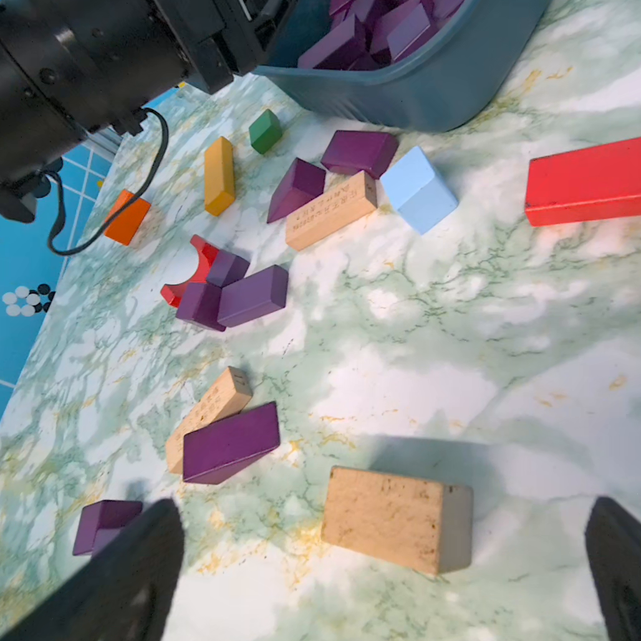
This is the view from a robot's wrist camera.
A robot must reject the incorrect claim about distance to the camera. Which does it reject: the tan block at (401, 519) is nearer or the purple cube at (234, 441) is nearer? the purple cube is nearer
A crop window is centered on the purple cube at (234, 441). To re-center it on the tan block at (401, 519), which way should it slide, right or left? right
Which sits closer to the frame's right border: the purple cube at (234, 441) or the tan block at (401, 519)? the tan block
